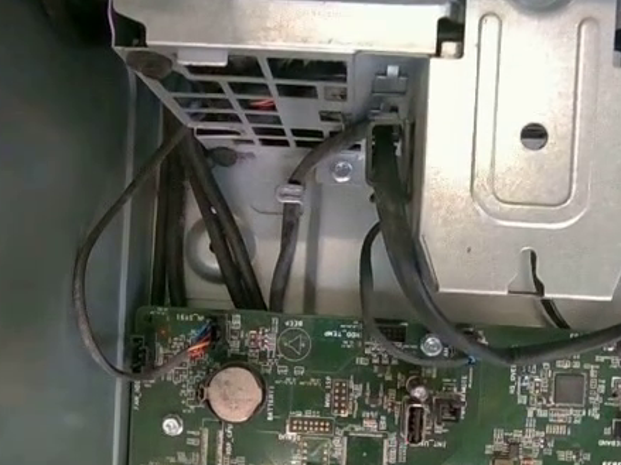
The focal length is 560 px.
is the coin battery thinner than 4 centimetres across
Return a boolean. true
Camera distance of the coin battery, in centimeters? 20.2
